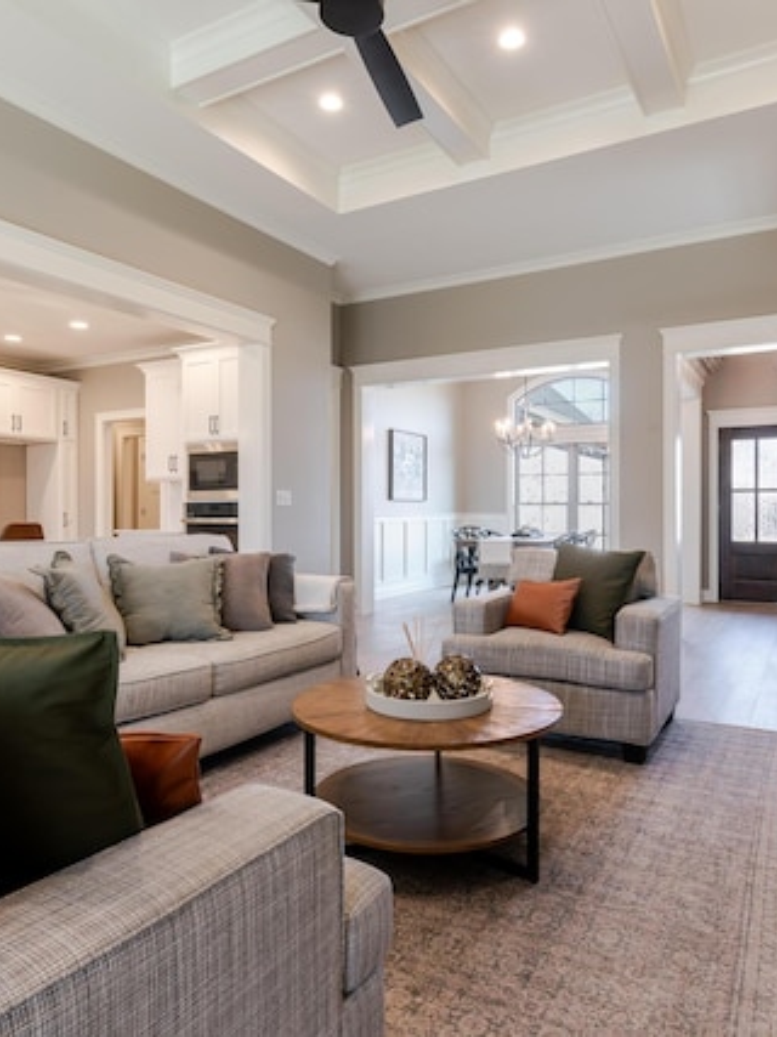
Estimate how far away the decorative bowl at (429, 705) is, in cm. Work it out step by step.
Edge pixels: (364, 700), (492, 702)
True size ≈ 37.4 cm
Size in pixels = √((492 - 364)² + (702 - 700)²) = 128 px
Focal length ≈ 710 px
Distance = focal length × true size / size in pixels = 710 × 37.4 / 128 = 207.5 cm
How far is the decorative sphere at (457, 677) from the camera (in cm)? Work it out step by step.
Edge pixels: (430, 678), (483, 678)
True size ≈ 16.2 cm
Size in pixels = 483 - 430 = 53 px
Distance = focal length × true size / size in pixels = 710 × 16.2 / 53 = 217.0 cm
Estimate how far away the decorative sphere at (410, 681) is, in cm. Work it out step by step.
Edge pixels: (377, 682), (434, 681)
True size ≈ 17.3 cm
Size in pixels = √((434 - 377)² + (682 - 681)²) = 57 px
Distance = focal length × true size / size in pixels = 710 × 17.3 / 57 = 215.5 cm
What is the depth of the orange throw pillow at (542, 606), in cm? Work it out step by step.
Edge pixels: (508, 606), (574, 606)
True size ≈ 31.0 cm
Size in pixels = 574 - 508 = 66 px
Distance = focal length × true size / size in pixels = 710 × 31.0 / 66 = 333.5 cm
